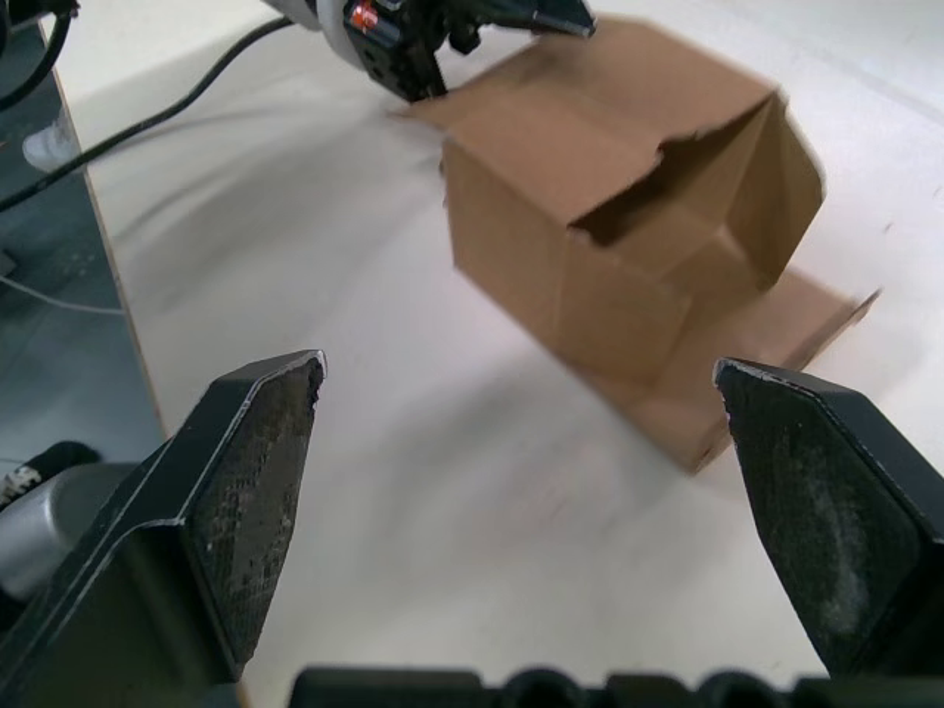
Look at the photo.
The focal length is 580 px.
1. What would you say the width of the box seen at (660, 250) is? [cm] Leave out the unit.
15.3
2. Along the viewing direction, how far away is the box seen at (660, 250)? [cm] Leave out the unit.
23.6
